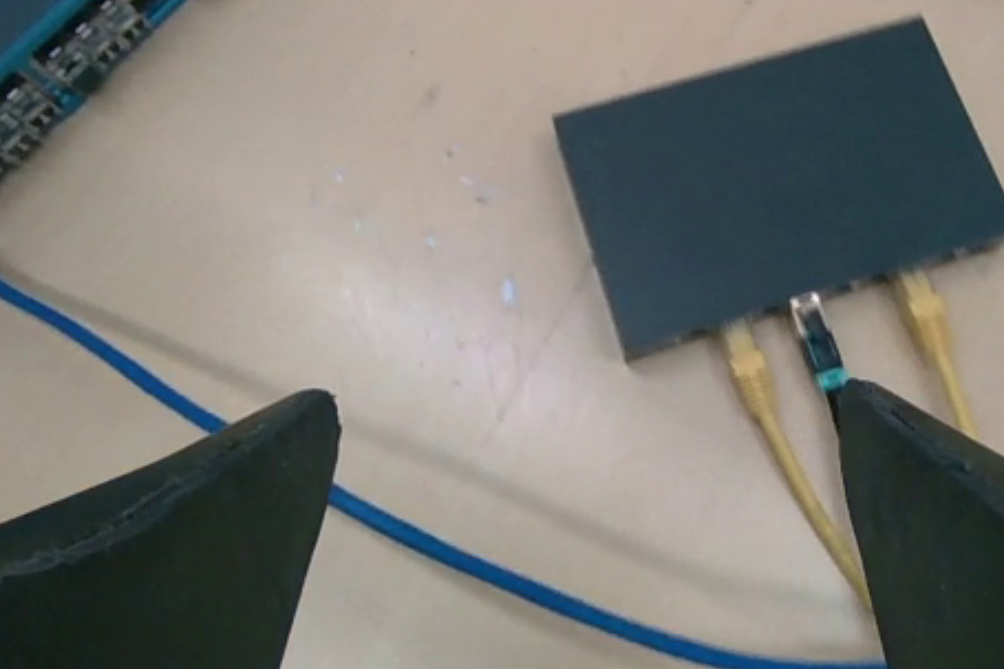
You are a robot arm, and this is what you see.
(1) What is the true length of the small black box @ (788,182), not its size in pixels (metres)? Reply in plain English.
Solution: I make the small black box @ (788,182) about 0.156 meters.
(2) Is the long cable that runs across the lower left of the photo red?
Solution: No, it's blue
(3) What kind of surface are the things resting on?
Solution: A scuffed beige tabletop
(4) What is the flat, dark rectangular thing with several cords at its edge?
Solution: It looks like a small network switch or similar networking box.
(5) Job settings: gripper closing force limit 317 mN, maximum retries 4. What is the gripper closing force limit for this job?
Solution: 317 mN
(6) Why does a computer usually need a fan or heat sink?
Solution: It carries heat away from parts such as the processor so they don't overheat.
